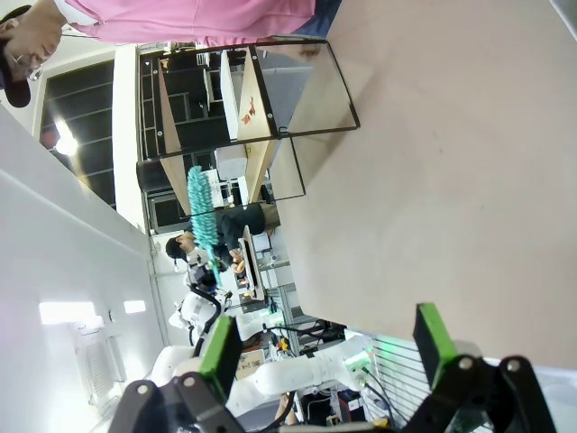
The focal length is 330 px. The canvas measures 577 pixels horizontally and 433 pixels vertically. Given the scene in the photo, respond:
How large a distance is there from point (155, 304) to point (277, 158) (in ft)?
15.80

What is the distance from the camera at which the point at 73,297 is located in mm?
2464

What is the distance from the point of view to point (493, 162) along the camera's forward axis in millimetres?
281

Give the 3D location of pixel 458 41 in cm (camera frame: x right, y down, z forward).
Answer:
(18.3, -19.5, 27.6)

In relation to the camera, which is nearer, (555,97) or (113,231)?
(555,97)

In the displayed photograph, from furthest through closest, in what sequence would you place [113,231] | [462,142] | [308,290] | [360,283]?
[113,231] → [308,290] → [360,283] → [462,142]

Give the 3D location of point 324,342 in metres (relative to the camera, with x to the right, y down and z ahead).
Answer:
(0.294, 0.989, 2.561)

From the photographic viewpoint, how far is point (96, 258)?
3210mm

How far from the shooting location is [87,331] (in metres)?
2.54

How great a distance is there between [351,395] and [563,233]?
2468 mm

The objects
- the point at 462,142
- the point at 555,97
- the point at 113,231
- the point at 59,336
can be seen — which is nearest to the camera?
the point at 555,97

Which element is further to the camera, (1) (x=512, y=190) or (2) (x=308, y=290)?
(2) (x=308, y=290)

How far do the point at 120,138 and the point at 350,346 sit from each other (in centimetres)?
527.2

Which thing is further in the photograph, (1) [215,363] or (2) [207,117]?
(2) [207,117]

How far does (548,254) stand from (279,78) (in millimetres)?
3540

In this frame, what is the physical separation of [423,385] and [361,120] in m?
0.66

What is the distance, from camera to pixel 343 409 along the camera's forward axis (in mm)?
2277

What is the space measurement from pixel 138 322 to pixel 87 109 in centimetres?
374.1

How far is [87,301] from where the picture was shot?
8.885 feet

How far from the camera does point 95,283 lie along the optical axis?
3009mm

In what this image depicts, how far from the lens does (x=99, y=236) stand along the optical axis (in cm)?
339.1

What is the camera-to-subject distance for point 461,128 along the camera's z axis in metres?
0.31

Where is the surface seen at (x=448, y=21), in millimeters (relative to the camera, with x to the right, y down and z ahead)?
(177, -223, 278)
